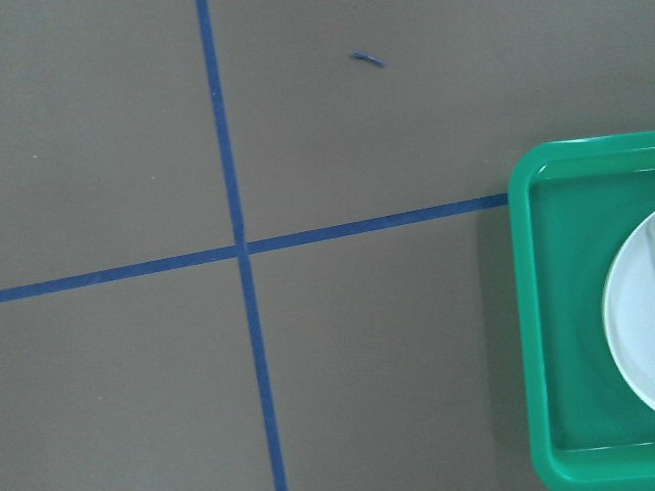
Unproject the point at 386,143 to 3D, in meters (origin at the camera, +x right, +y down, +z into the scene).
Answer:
(0.046, -0.081, 0.370)

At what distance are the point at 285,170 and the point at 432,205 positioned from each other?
11.8cm

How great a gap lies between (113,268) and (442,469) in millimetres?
298

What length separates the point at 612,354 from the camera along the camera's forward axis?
1.154 feet

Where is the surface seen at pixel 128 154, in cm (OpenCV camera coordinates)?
(-15.6, -7.3, 37.3)

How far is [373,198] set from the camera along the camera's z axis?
14.53 inches

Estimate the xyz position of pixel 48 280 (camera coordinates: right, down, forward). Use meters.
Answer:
(-0.218, 0.026, 0.371)

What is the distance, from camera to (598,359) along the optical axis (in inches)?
14.06

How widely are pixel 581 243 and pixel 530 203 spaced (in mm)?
49

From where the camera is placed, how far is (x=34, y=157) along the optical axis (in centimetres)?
37.4

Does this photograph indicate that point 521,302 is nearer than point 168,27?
Yes

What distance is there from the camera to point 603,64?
37.0 cm

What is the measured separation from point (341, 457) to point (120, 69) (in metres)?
0.35

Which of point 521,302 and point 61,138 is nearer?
point 521,302

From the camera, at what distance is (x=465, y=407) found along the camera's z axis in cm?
36.4

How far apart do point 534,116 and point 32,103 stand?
396 millimetres

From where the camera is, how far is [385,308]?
1.202 ft

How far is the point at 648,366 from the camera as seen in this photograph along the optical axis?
0.35 meters

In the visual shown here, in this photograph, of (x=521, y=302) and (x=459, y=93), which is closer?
(x=521, y=302)

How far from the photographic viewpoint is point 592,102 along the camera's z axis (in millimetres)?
369

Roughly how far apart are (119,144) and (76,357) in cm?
16.9
